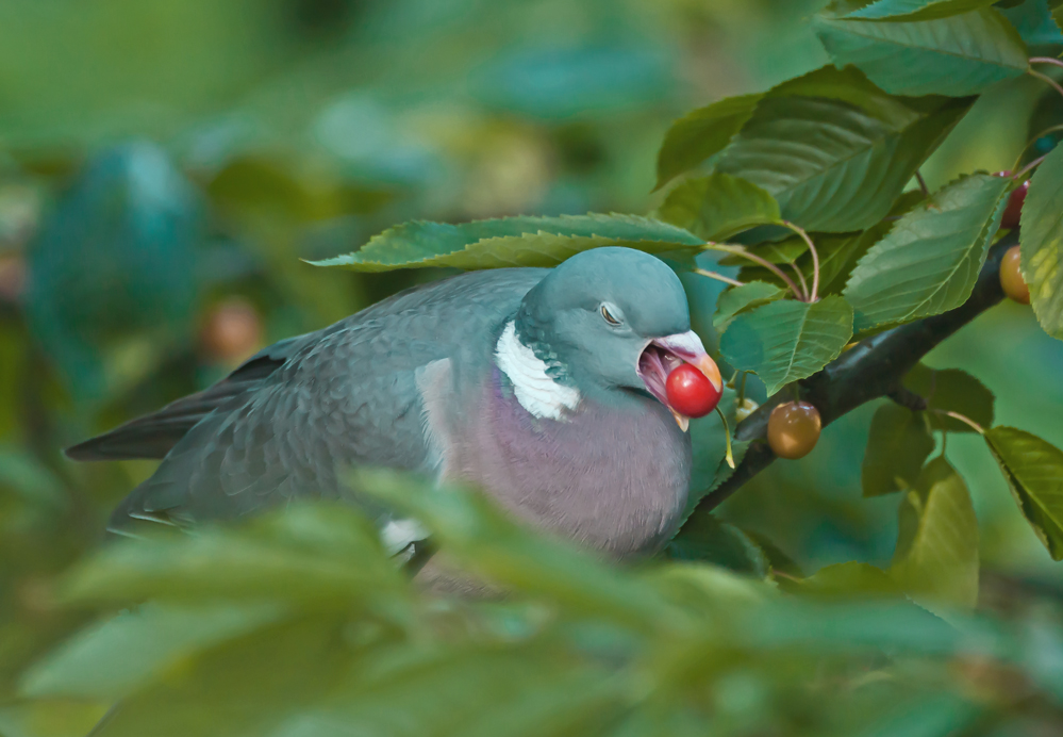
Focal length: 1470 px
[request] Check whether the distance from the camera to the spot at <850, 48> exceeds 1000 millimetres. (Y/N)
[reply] N.
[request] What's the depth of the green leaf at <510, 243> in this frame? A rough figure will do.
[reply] 571 millimetres.
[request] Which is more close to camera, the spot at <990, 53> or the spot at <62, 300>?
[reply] The spot at <990, 53>.
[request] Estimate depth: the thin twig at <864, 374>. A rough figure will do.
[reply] 604 millimetres.
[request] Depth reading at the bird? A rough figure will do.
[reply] 624 millimetres.
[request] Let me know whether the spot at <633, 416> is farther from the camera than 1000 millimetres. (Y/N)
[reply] N.
